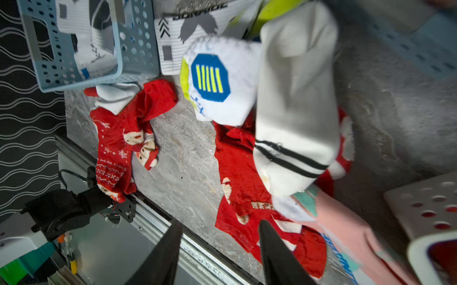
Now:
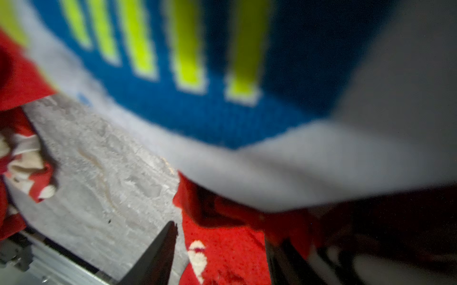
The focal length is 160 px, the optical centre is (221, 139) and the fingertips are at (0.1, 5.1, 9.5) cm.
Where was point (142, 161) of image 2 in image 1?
[199, 138]
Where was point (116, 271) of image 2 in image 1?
[181, 215]
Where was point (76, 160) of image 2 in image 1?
[169, 143]
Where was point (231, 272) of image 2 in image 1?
[244, 193]
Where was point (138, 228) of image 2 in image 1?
[196, 179]
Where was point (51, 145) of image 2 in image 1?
[158, 138]
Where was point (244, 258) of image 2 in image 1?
[249, 183]
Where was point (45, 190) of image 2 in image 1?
[153, 162]
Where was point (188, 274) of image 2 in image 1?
[222, 203]
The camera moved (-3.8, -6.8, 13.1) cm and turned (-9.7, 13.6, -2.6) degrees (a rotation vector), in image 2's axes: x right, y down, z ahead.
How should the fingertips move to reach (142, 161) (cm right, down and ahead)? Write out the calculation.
In image 1: (199, 138)
Lens distortion: small
Corrected for the turn = (199, 138) rotated by (9.7, -13.6, 2.6) degrees = (158, 108)
Shift in y = 108 − 161 = -53 px
Pixels from centre = 108 − 139 = -31 px
Depth = (focal length × move down − pixels from centre × move ahead) ÷ shift = (160 × (-6.8) − (-31) × 13.1) ÷ (-53) = (-1088 − (-406.1)) ÷ (-53) = -681.9 ÷ (-53) = 12.9 cm
Right of the camera = (x − centre x) × depth ÷ focal length = (142 − 221) × 12.9 ÷ 160 = -6.4 cm
Down from the camera = (y − centre y) × depth ÷ focal length = (161 − 139) × 12.9 ÷ 160 = 1.8 cm
Offset = (right, down, depth) − fingertips = (-6.4, 1.8, 12.9) − (0.1, 5.1, 9.5) = (-6.5, -3.3, 3.4) cm
Between the fingers? no
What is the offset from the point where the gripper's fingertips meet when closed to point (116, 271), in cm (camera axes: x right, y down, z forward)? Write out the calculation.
In image 1: (181, 215)
Lens distortion: small
Corrected for the turn = (181, 215) rotated by (9.7, -13.6, 2.6) degrees = (138, 186)
Shift in y = 186 − 271 = -85 px
Pixels from centre = 186 − 139 = 47 px
Depth = (focal length × move down − pixels from centre × move ahead) ÷ shift = (160 × (-6.8) − 47 × 13.1) ÷ (-85) = (-1088 − 615.7) ÷ (-85) = -1703.7 ÷ (-85) = 20.0 cm
Right of the camera ≈ -13.2 cm
Down from the camera ≈ 15.5 cm
Offset = (right, down, depth) − fingertips = (-13.2, 15.5, 20.0) − (0.1, 5.1, 9.5) = (-13.3, 10.4, 10.5) cm
Between the fingers? no
